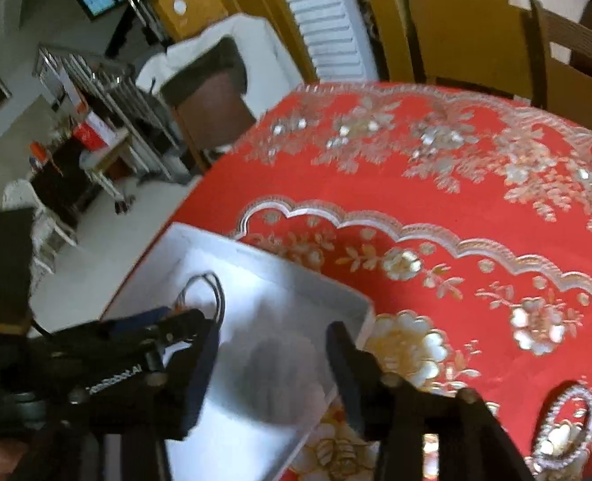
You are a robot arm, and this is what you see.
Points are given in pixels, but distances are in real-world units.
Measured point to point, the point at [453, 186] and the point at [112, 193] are 2821mm apart.
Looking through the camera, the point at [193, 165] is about 2032mm away.
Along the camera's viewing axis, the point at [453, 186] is 219mm out.
